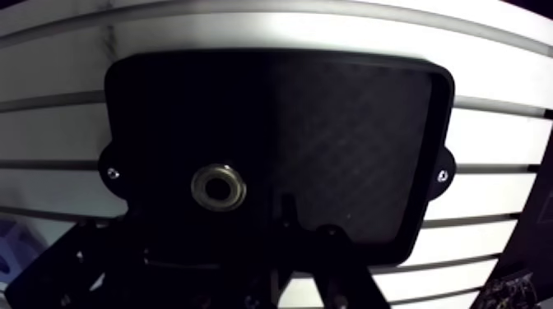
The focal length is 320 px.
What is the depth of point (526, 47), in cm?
16.3
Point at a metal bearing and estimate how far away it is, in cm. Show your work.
Pixel: (217, 186)
Endpoints: (191, 187), (245, 187)
Size in the image = 245 - 191 = 54 px
Physical size ~ 3.4 cm
Distance from the camera = focal length * physical size / size in the image = 320 * 3.4 / 54 = 20.1 cm
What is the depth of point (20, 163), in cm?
20.1
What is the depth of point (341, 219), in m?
0.215
